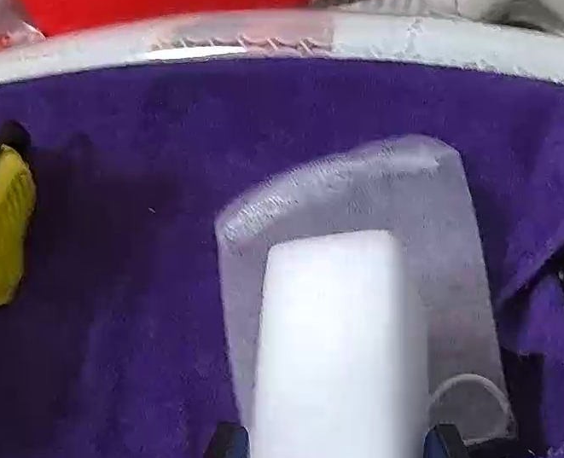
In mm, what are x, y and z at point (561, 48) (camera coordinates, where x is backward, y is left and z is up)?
(-171, -102, 72)

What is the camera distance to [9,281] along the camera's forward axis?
19.9 cm

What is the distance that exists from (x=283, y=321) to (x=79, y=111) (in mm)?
177

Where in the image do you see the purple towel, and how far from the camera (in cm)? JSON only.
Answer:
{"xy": [121, 338], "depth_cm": 17.8}

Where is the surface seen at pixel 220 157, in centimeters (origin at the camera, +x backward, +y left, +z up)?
(-21.0, 2.5, 2.9)

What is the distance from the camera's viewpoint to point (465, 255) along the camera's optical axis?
0.151 m

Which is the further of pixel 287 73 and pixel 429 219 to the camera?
pixel 287 73

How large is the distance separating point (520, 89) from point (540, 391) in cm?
10.6

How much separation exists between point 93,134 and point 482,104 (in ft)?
0.552

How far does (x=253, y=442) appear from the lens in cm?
9.6

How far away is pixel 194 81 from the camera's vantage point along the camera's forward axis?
0.688ft

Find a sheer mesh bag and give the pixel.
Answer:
(394, 201)

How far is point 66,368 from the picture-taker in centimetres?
17.7

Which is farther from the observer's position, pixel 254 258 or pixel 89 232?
pixel 89 232

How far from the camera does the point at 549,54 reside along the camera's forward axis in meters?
0.170

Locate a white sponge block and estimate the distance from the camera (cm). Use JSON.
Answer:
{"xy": [339, 406], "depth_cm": 9.1}

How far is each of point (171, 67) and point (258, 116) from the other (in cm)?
4.6

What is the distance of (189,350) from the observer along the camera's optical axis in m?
0.168

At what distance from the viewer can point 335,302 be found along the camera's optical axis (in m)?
0.101
